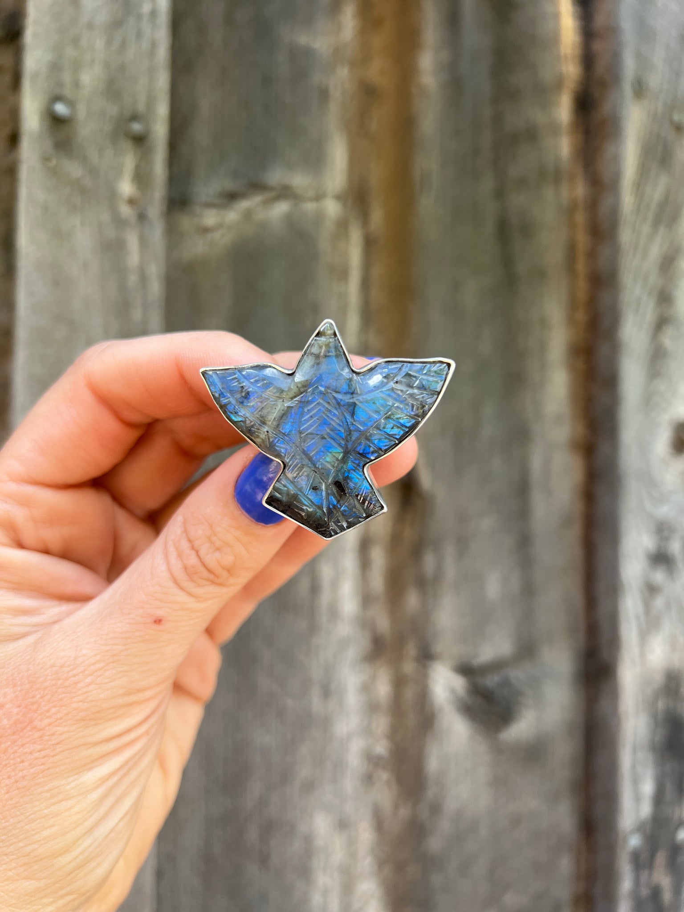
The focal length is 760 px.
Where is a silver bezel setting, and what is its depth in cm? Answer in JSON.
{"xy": [355, 371], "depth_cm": 16.9}
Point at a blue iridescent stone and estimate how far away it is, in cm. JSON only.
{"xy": [327, 424], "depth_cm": 16.6}
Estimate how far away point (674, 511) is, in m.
0.226
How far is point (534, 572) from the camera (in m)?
0.231
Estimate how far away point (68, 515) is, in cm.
20.2
